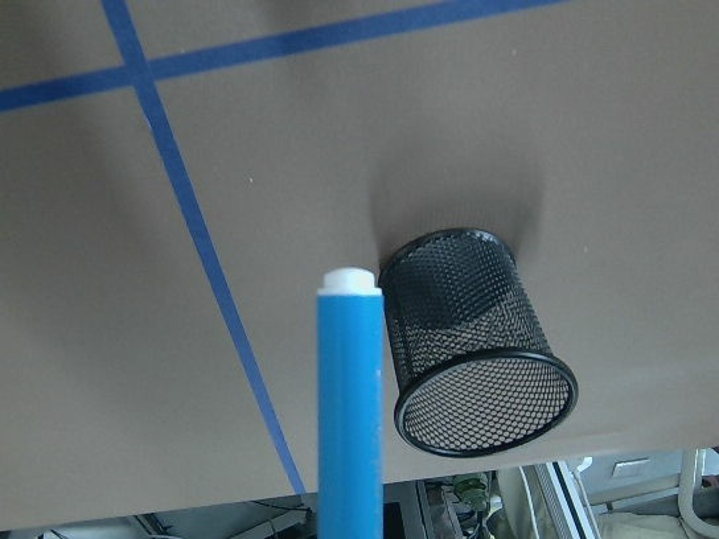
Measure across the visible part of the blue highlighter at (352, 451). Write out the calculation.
Real span ≈ 1.3 cm
Edges: (317, 451), (381, 451)
Span in the image = 381 - 317 = 64 px
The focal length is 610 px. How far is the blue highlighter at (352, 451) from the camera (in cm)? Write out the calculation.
Distance from the camera = focal length · real span / span in the image = 610 · 1.3 / 64 = 12.4 cm
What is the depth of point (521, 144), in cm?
30.7
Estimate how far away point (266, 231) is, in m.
0.34
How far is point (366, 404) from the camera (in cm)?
12.0
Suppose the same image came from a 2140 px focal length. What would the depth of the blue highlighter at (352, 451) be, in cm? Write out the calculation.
Distance from the camera = focal length · real span / span in the image = 2140 · 1.3 / 64 = 43.5 cm
